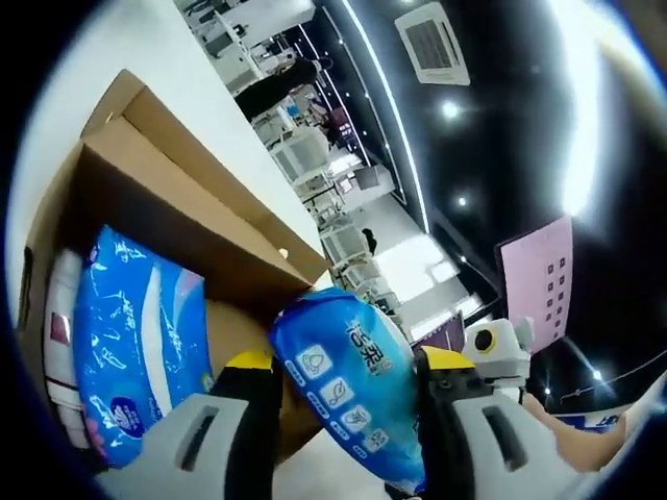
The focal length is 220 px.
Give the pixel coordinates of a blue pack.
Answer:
[136, 354]

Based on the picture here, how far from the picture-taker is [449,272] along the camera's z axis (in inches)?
190.34

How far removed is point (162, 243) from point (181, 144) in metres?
0.148

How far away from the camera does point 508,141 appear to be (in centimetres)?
177.9

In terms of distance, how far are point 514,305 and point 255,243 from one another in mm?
795

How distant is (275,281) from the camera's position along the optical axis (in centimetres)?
23.6

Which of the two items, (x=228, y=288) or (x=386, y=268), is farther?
(x=386, y=268)

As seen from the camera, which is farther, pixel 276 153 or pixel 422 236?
pixel 422 236

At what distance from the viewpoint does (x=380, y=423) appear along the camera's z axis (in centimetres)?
7.7

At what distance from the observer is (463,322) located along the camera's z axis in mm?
644

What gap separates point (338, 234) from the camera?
9.831 feet

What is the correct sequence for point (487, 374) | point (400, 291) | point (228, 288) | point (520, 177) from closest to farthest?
point (487, 374) → point (228, 288) → point (520, 177) → point (400, 291)

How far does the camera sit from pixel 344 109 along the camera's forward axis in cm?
274.8

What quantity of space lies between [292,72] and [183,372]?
2.675 m

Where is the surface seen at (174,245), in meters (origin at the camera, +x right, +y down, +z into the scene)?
(-0.125, -0.006, 0.123)

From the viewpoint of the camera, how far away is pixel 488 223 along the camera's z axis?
10.037 feet

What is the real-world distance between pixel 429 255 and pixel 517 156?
3596 millimetres

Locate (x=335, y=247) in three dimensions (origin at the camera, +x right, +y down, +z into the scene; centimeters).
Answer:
(-16.0, -8.2, 301.0)

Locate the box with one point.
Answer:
(156, 208)
